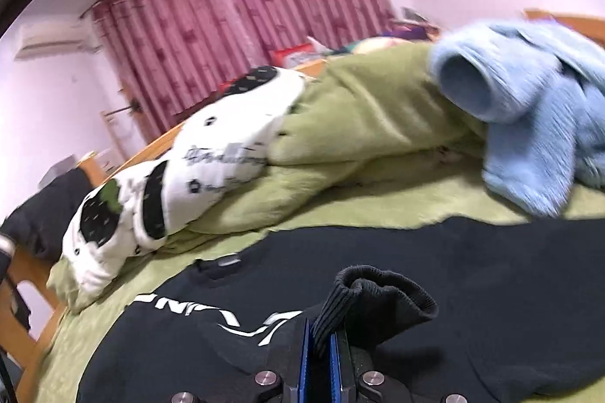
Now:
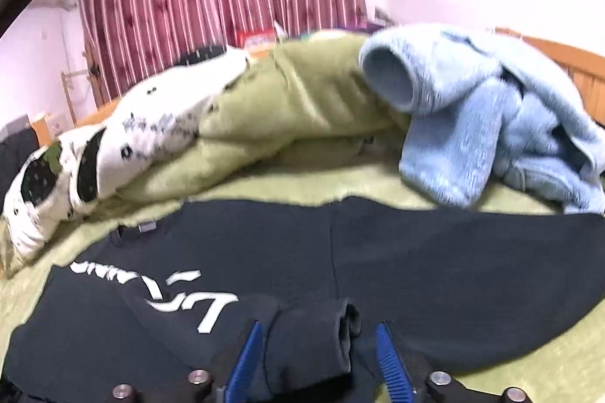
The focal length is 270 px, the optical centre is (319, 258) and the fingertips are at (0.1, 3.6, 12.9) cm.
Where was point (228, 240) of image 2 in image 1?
[327, 273]
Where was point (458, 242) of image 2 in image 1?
[557, 256]
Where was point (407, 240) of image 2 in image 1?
[512, 260]
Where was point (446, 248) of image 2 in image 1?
[549, 265]
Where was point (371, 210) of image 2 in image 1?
[472, 229]
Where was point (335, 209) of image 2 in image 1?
[438, 232]
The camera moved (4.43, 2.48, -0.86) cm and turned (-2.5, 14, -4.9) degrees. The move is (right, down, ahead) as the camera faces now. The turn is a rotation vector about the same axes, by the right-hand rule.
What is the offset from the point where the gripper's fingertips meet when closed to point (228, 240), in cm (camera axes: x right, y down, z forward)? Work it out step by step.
Same point in image 1: (327, 273)
Lens distortion: too large to triangulate
Estimated depth ≈ 32.8 cm
Right of the camera ≈ -11.5 cm
Down from the camera ≈ -2.3 cm
Offset = (right, down, depth) - fingertips = (-11.5, -2.3, 32.8) - (0.1, 3.6, 12.9) = (-11.6, -5.9, 19.9) cm
If I closed now, would that point be between the fingertips? no
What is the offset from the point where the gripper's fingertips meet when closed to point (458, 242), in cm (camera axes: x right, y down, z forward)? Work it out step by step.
Same point in image 1: (557, 256)
Lens distortion: too large to triangulate
Estimated depth ≈ 27.2 cm
Right of the camera ≈ 15.5 cm
Down from the camera ≈ -1.8 cm
Offset = (right, down, depth) - fingertips = (15.5, -1.8, 27.2) - (0.1, 3.6, 12.9) = (15.4, -5.4, 14.3) cm
If I closed now, would that point be between the fingertips? no
